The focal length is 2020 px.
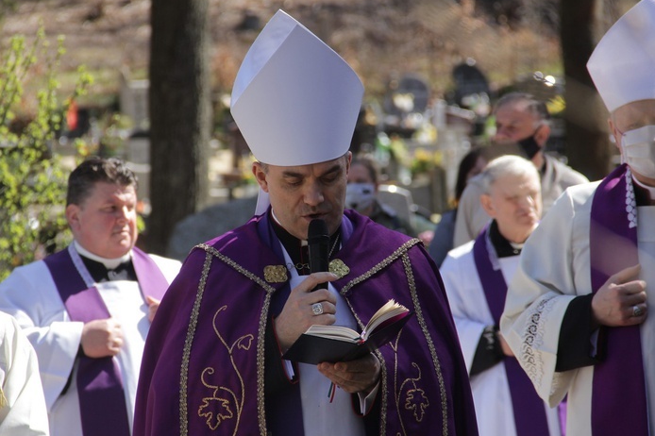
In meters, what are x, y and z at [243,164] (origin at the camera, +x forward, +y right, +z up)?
(35.15, -1.47, 0.93)

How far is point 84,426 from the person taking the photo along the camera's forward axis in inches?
347

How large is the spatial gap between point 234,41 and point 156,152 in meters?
44.8

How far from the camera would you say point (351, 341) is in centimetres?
547

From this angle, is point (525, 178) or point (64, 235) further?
point (64, 235)

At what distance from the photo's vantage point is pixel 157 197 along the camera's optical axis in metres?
18.9

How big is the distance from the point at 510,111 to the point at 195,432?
6115 mm

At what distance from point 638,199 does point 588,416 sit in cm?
80

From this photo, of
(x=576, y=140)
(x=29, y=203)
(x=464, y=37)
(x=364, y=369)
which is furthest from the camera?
(x=464, y=37)

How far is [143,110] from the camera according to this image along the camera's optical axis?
1743 inches

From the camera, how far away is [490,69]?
57309 millimetres

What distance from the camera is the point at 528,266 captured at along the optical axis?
7.52 metres

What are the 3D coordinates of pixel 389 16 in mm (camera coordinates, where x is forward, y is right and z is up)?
(68734, 2102, 6853)

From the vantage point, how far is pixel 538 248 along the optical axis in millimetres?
7517

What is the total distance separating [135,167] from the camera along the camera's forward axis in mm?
30305

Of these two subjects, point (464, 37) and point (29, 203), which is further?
point (464, 37)

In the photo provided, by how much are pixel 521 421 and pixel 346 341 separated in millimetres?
3796

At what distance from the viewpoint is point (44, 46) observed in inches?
490

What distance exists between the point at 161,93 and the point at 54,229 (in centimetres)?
561

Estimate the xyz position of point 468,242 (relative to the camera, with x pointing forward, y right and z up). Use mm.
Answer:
(11471, 800, -137)

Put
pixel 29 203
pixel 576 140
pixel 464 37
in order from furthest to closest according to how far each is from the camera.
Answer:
1. pixel 464 37
2. pixel 576 140
3. pixel 29 203

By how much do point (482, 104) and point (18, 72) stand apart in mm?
31560

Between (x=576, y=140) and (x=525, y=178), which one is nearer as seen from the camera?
(x=525, y=178)
